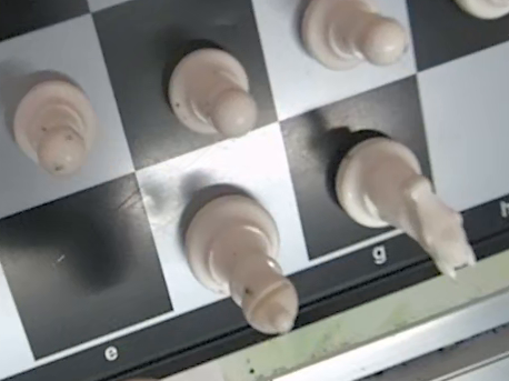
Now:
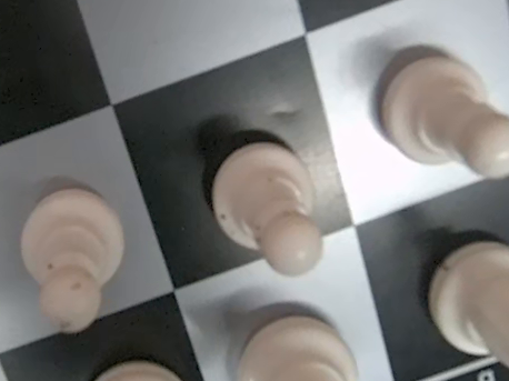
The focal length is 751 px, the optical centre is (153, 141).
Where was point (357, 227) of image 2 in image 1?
[280, 122]
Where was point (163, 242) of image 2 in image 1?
[127, 130]
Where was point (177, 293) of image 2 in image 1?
[137, 174]
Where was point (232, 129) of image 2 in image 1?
[185, 37]
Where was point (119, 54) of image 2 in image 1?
out of view
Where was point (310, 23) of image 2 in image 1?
out of view
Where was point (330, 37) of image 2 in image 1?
out of view
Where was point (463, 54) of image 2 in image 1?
out of view
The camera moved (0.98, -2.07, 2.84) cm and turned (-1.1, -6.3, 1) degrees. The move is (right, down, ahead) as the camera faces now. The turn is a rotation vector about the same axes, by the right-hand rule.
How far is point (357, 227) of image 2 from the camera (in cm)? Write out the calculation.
In image 1: (280, 122)
Lens distortion: small, but non-square pixels can throw off triangulation
Depth by eye ~ 12.5 cm
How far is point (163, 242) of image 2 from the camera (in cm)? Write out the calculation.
In image 1: (127, 130)
Lens distortion: small, but non-square pixels can throw off triangulation
Depth by eye ~ 12.3 cm
